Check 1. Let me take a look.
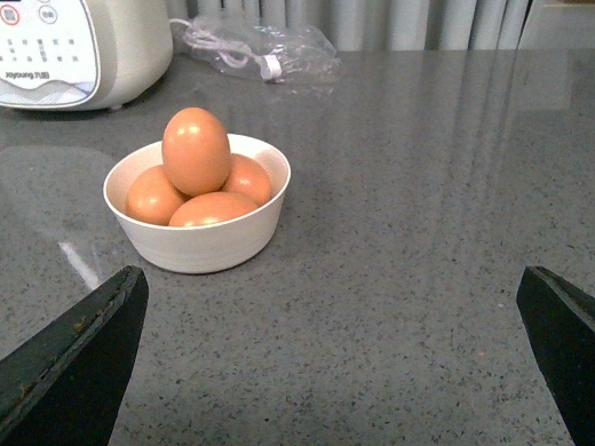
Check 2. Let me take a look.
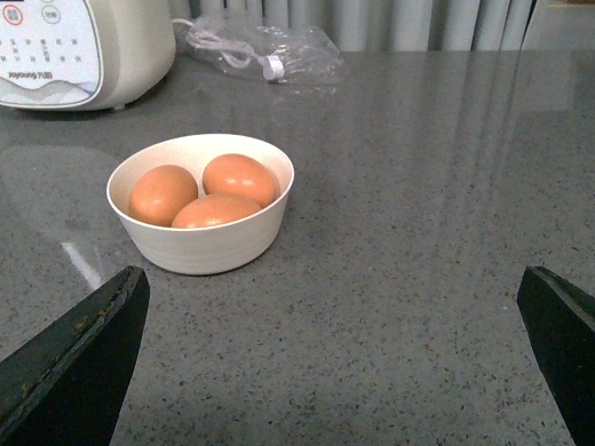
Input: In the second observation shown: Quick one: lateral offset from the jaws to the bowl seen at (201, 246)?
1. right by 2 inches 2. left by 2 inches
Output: 2
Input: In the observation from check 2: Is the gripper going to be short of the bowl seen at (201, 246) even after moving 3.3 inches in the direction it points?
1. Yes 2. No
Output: 1
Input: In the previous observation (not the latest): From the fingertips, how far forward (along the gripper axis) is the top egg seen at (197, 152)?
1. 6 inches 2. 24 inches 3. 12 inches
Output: 1
